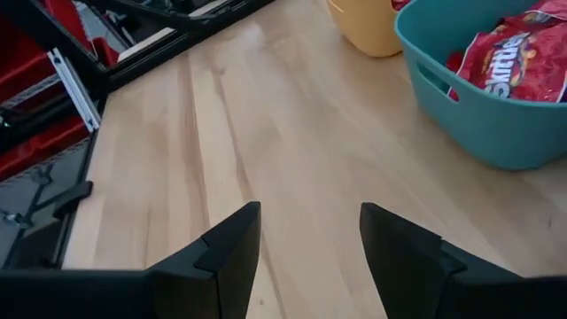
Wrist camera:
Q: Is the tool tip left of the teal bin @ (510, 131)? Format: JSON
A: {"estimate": true}
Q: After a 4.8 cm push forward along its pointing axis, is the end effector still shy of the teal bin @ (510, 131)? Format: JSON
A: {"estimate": true}
